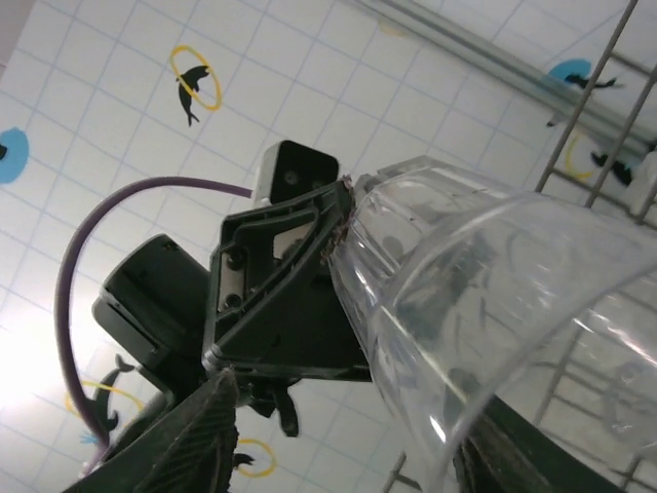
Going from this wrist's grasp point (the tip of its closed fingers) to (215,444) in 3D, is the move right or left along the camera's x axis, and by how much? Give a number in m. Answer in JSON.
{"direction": "left", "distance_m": 0.026}

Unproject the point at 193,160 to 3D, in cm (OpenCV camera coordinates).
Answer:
(-22.5, -14.0, 64.8)

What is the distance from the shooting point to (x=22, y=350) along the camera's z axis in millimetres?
675

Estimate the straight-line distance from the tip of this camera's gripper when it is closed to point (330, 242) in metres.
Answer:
0.055

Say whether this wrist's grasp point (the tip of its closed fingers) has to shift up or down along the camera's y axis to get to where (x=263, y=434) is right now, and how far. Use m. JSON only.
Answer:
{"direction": "down", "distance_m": 0.283}

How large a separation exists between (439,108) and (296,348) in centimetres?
56.4

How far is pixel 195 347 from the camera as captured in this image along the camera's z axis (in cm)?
24.3

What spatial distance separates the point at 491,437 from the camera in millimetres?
70

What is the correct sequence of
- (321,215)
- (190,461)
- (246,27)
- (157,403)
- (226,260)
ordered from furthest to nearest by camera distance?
1. (246,27)
2. (157,403)
3. (226,260)
4. (321,215)
5. (190,461)

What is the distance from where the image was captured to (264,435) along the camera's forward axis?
67.7cm

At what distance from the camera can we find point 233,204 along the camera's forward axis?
0.651 metres

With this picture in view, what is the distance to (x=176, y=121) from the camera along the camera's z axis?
2.112 feet

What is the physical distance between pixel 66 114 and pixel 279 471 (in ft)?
2.268

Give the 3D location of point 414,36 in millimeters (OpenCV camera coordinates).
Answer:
(128, -330, 626)

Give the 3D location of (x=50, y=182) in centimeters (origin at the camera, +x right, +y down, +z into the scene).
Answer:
(-46.3, -10.6, 65.3)

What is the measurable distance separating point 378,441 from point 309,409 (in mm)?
129

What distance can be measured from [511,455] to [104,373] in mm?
763

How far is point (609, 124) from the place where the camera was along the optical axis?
1.991 feet

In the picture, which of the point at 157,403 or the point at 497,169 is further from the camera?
the point at 497,169

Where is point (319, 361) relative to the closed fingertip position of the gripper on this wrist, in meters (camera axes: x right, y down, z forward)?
(-0.008, 0.016, 0.083)

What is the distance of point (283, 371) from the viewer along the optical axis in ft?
0.582

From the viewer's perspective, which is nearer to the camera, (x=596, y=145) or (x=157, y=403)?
(x=157, y=403)

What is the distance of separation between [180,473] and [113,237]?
2.240 feet

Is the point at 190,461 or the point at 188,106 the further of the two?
the point at 188,106

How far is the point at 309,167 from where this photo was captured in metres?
0.237

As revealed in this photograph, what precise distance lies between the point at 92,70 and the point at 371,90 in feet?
1.471

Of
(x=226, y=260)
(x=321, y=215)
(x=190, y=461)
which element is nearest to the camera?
(x=190, y=461)
